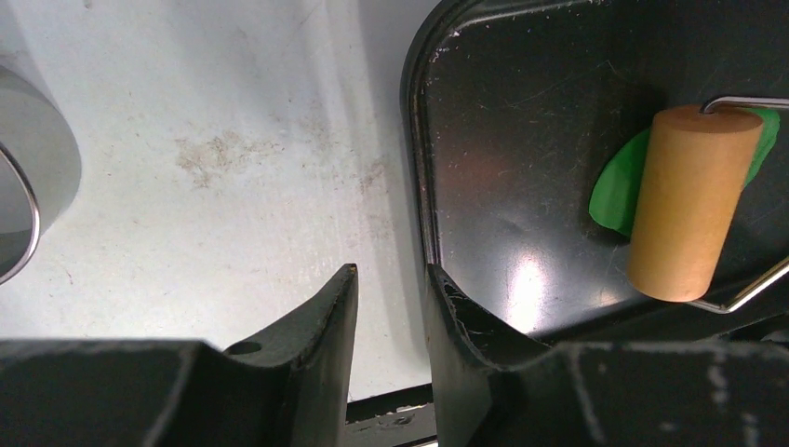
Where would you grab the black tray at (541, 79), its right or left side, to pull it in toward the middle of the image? Left.
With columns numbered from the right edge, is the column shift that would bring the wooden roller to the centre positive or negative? Positive.
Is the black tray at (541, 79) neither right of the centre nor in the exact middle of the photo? No.
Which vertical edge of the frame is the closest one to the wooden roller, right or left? Right.
